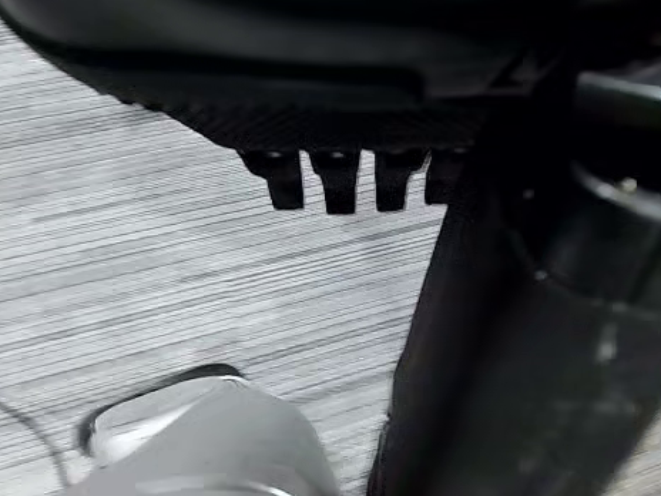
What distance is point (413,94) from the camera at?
5.7 cm
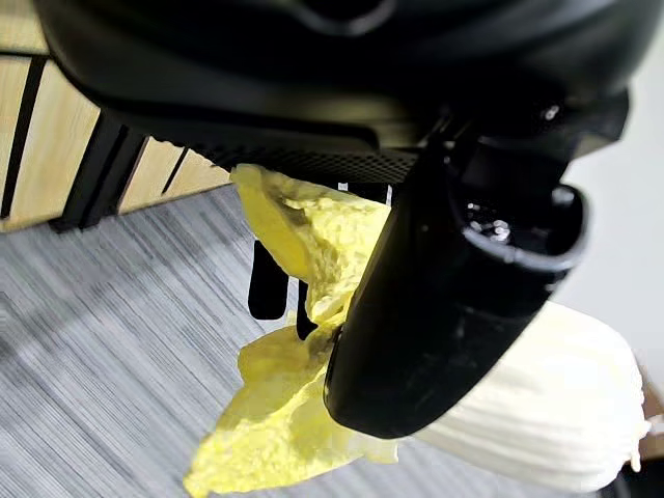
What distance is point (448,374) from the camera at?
7.1 cm
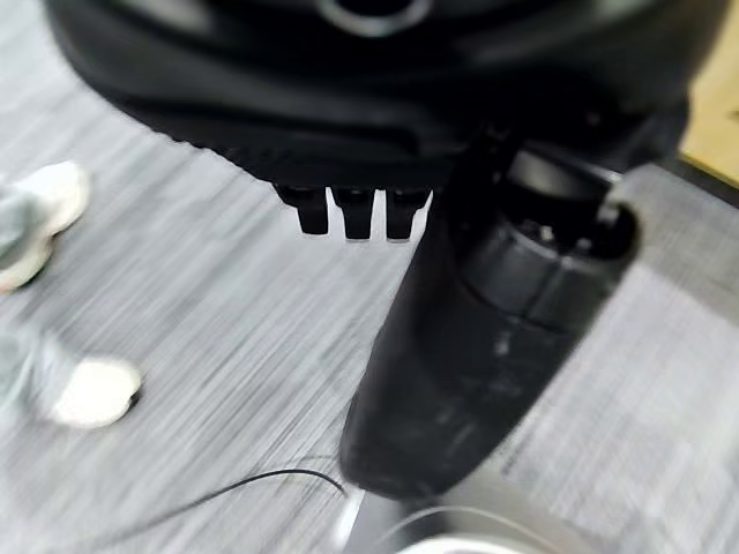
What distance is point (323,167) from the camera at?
6.9 cm
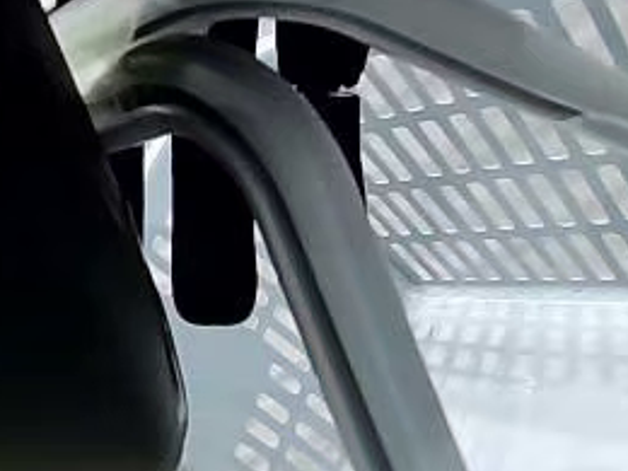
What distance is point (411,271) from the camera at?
45.9 cm
